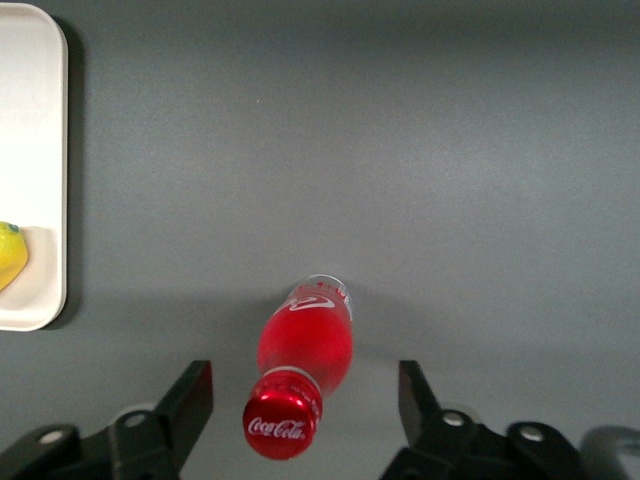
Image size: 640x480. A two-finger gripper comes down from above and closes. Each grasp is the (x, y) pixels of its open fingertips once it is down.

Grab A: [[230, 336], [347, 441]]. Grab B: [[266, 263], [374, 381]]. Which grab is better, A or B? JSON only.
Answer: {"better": "A", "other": "slips"}

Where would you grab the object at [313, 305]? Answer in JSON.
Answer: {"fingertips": [[238, 354], [354, 390]]}

